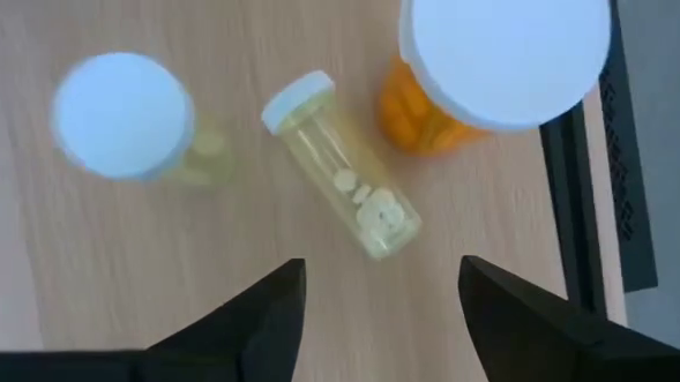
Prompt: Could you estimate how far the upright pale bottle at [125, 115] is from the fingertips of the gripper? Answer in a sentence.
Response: From the end effector fingertips to the upright pale bottle at [125, 115] it is 3.0 inches.

